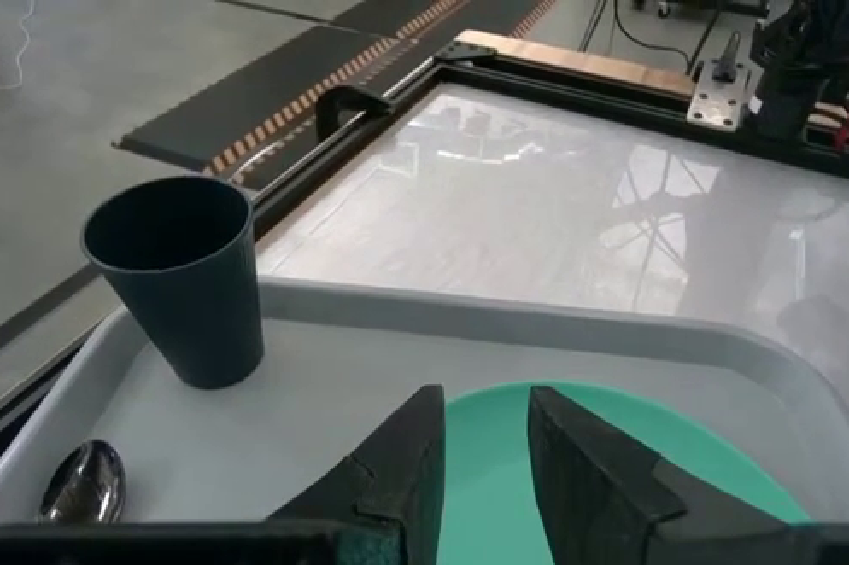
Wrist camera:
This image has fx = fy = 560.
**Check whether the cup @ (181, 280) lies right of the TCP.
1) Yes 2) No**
2)

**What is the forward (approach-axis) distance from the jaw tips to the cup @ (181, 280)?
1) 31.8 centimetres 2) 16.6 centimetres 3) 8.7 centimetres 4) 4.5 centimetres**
2)

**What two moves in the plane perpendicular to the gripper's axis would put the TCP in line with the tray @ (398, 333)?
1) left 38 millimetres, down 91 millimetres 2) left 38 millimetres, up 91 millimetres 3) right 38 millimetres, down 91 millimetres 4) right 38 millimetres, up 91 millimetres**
1)

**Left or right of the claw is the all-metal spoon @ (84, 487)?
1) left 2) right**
1)

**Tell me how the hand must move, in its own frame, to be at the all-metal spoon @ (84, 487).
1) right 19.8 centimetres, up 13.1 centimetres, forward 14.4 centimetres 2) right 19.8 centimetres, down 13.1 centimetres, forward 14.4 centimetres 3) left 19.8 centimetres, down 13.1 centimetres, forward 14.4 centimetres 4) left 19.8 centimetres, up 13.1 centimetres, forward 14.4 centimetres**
3)

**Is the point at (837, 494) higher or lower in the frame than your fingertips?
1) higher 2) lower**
2)

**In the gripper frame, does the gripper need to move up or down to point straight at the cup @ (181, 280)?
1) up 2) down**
2)

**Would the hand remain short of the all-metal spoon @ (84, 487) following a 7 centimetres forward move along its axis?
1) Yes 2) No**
1)

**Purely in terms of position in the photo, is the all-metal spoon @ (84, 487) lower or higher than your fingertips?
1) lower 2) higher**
1)

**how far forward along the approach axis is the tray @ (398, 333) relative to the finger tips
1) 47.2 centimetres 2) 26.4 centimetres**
2)

